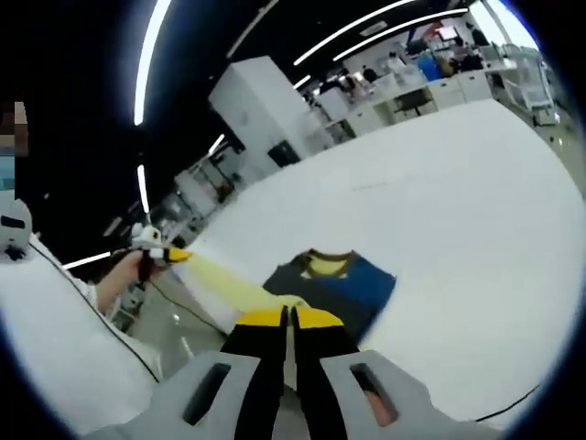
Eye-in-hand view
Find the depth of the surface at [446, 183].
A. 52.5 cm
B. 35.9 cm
B. 35.9 cm
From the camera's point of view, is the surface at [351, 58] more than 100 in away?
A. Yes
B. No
A. Yes
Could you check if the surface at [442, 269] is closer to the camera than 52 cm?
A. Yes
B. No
A. Yes
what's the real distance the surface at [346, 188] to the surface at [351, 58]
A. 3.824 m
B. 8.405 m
B. 8.405 m
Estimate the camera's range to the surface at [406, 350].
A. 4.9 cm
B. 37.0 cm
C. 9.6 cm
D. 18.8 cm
D. 18.8 cm
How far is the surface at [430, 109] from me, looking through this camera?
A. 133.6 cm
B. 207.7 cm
B. 207.7 cm
